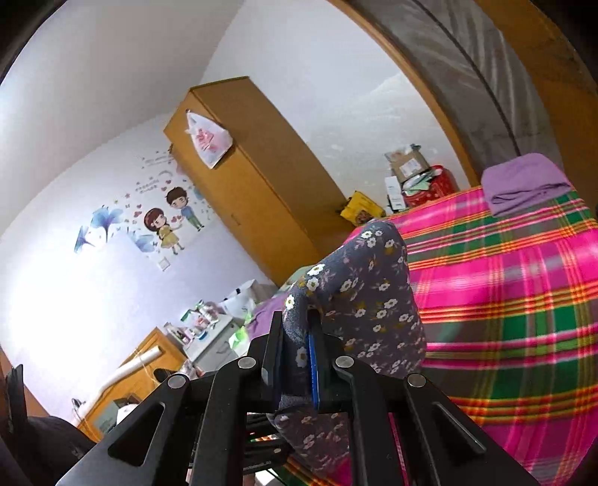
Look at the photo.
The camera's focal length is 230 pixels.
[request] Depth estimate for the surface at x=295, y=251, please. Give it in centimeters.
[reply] ~159.9 cm
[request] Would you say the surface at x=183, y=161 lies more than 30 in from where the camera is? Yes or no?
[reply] Yes
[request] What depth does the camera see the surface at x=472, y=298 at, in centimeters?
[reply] ~27.0 cm
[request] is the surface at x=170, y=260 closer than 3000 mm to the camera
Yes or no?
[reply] Yes
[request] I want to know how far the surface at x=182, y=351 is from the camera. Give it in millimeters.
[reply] ~1480 mm
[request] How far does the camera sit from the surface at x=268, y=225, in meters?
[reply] ~1.548 m
